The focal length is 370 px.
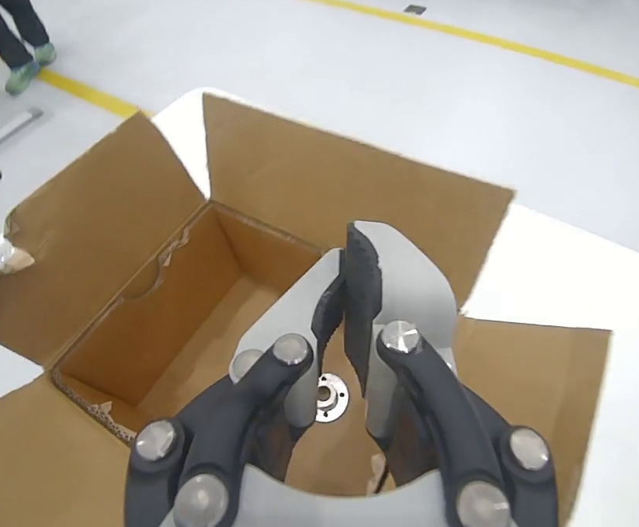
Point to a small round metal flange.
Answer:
(330, 399)

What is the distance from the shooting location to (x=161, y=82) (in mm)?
1977

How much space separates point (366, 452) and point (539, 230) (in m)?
0.416

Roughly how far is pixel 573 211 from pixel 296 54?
5.305 ft

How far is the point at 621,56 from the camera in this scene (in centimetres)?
182.2

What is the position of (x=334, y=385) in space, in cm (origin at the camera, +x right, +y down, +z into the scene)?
(1.4, 15.3, 46.7)

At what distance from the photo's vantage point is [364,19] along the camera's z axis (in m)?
2.171

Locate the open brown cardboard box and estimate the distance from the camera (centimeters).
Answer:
[301, 165], 35.1 centimeters

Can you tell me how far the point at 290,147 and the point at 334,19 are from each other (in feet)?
7.564

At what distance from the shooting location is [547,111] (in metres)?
1.616

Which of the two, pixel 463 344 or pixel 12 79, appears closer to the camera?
pixel 463 344

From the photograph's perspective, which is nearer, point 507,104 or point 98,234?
point 98,234

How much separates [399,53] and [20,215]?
2087 mm

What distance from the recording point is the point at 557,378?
0.228 metres

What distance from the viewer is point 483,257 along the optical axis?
300 mm

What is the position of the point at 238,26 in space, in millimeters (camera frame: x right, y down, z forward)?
(-512, -1438, 2245)

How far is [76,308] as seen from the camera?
0.357 meters

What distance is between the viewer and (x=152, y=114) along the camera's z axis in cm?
183.6

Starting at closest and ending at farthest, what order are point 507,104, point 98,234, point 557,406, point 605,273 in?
point 557,406 → point 98,234 → point 605,273 → point 507,104
